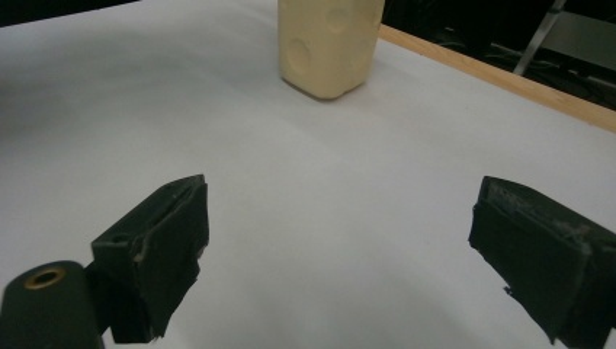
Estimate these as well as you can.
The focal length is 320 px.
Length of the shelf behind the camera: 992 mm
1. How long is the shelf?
992 mm
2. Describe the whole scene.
Two dark gripper fingers reach in from the lower left and lower right over a mostly empty white table. A cream-coloured object with round dimples stands near the top, partly cut off by the frame. Beyond the table's wood-coloured edge, the background is dark and cluttered.
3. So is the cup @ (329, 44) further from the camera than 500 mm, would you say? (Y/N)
N.
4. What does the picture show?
A robot gripper's two dark fingers are open above a white tabletop, with a cream object with round dimples standing near the far edge.
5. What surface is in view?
A white tabletop
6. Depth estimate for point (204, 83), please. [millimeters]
338 mm.
